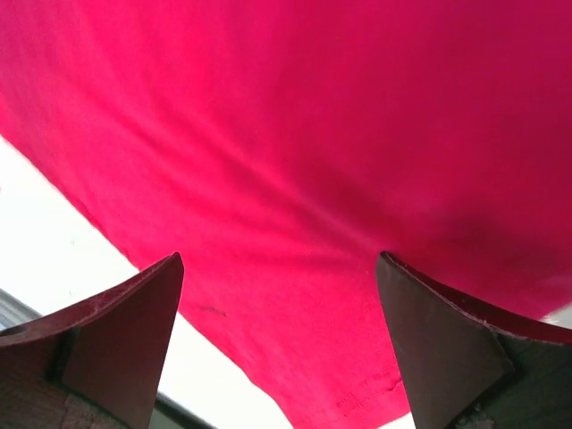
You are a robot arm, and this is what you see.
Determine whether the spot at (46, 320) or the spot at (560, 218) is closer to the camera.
The spot at (46, 320)
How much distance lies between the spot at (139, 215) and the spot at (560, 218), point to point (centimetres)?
22.5 cm
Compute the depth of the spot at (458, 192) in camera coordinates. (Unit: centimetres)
12.1 cm
